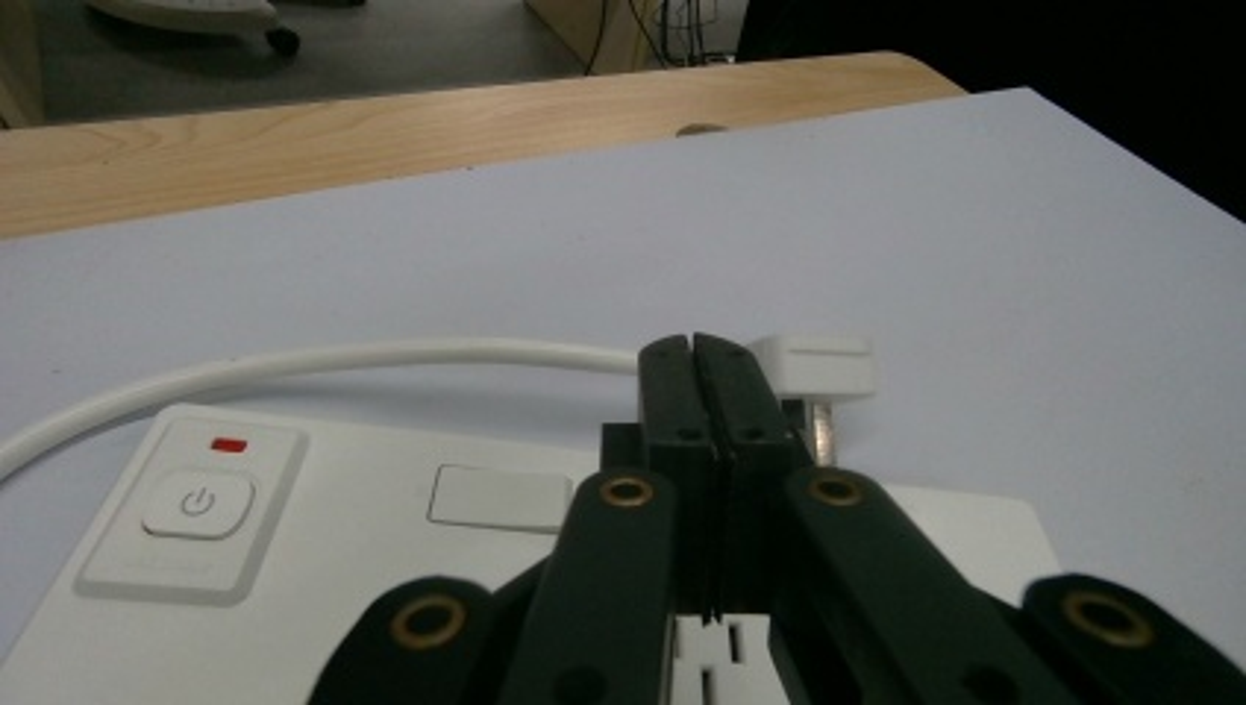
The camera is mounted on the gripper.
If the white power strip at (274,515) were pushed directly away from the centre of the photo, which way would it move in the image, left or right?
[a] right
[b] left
b
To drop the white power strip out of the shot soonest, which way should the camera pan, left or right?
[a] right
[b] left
a
